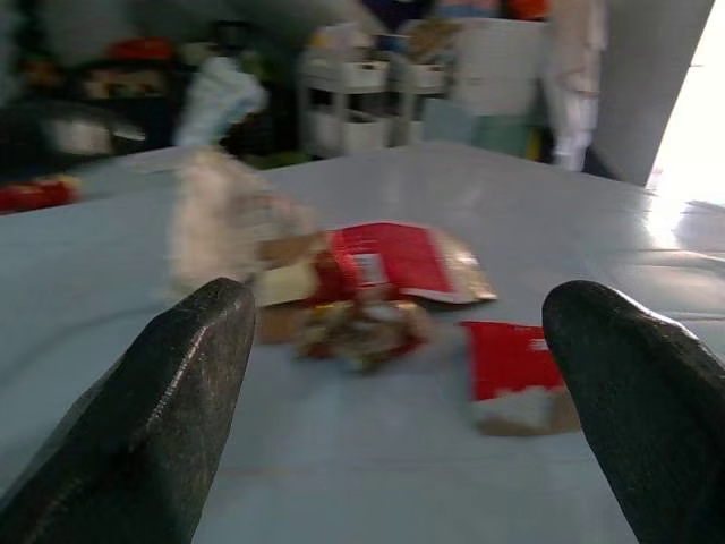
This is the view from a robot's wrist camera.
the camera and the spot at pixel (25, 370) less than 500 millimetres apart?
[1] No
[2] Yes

2

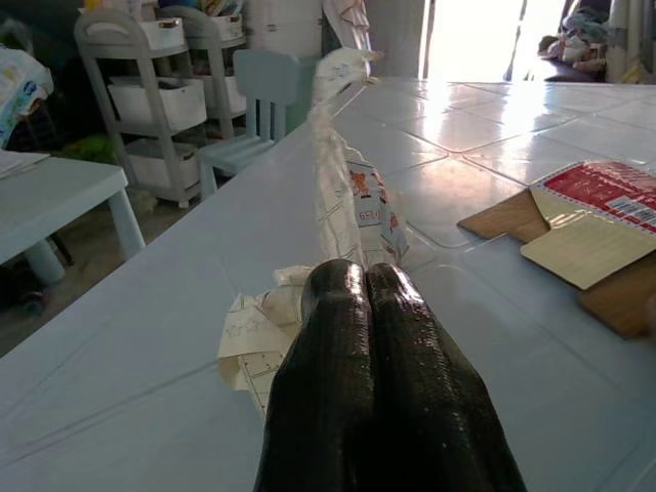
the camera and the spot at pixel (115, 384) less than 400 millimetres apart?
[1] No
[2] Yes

2

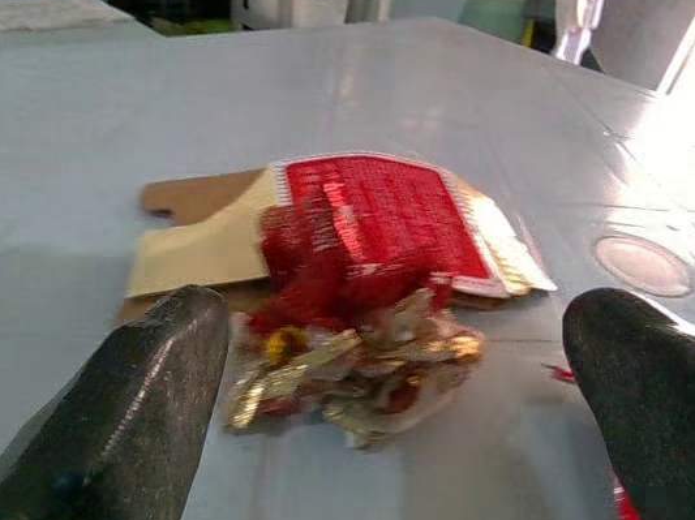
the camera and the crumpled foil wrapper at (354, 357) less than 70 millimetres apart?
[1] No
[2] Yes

1

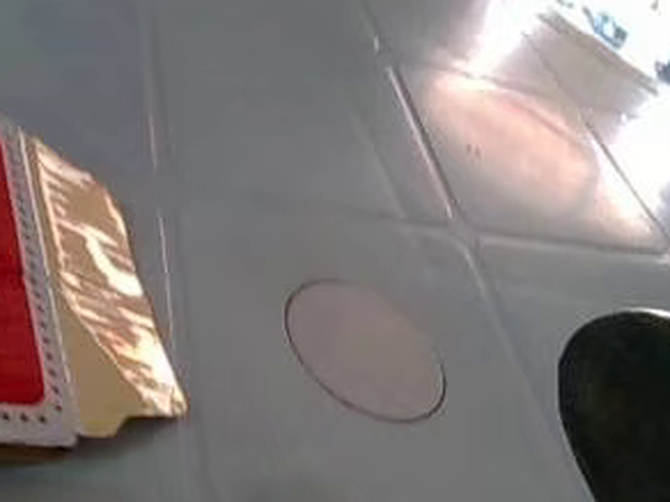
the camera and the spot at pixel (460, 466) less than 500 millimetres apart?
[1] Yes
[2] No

1

